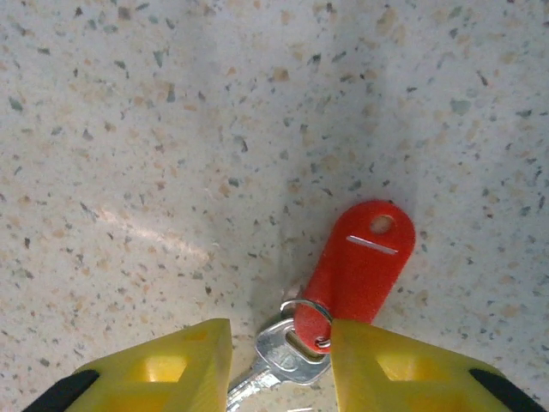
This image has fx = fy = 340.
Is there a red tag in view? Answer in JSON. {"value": true}
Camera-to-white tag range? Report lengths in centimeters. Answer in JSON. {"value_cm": null}
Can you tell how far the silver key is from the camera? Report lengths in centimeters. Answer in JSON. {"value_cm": 10.6}
